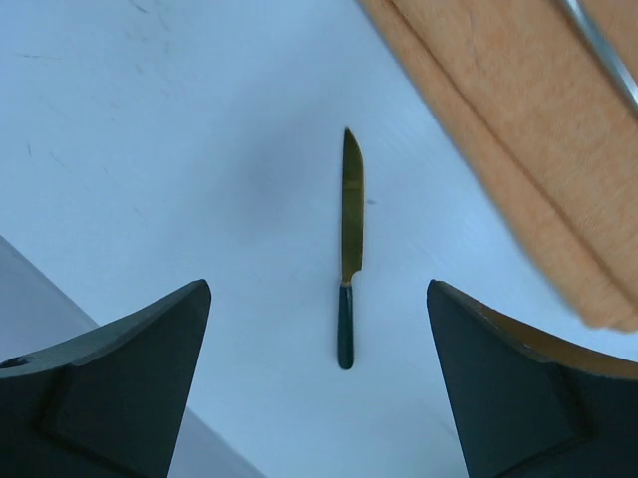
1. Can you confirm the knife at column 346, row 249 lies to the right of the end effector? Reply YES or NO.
YES.
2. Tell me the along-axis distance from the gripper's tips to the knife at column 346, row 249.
Around 10.2 cm forward.
